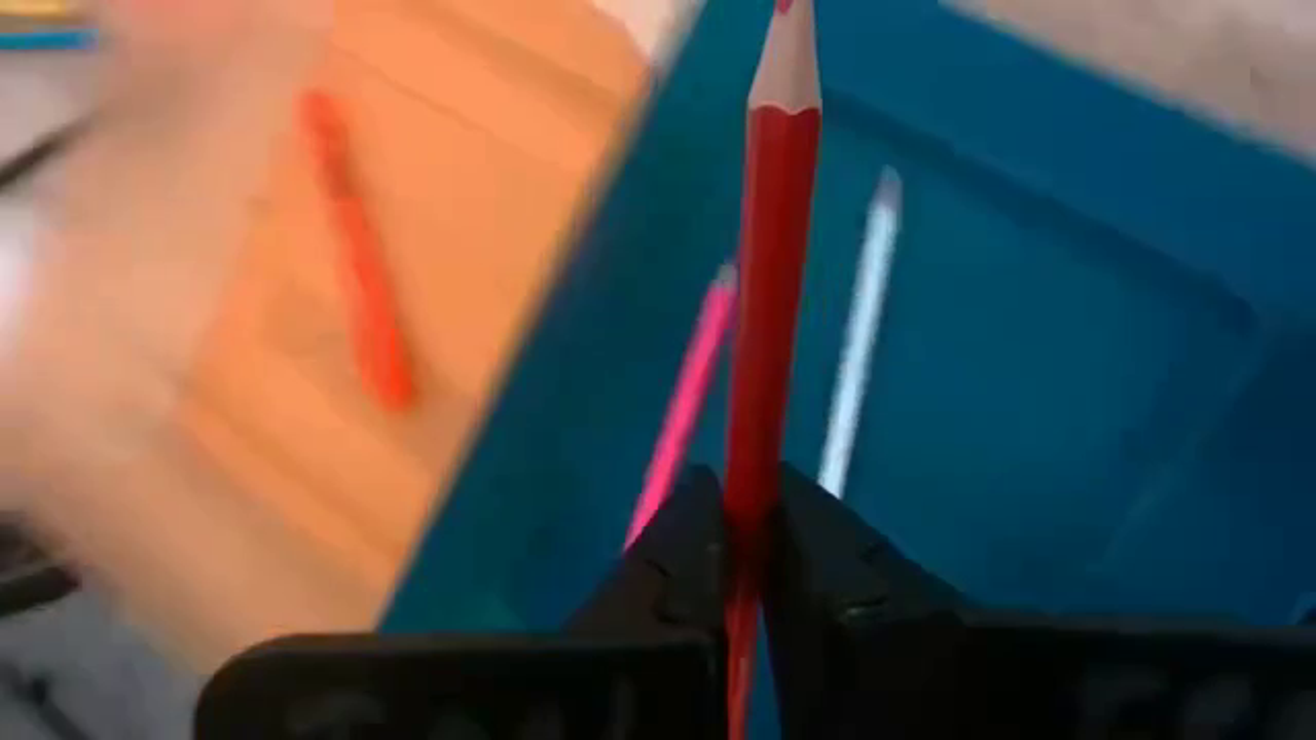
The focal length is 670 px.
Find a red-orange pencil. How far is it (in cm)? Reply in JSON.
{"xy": [377, 336], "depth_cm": 27.4}
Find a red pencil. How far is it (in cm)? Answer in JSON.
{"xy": [784, 124], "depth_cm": 6.0}
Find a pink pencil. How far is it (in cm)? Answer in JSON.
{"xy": [696, 377], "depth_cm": 23.7}
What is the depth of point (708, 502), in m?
0.088
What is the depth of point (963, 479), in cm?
21.3
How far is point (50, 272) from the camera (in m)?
0.330
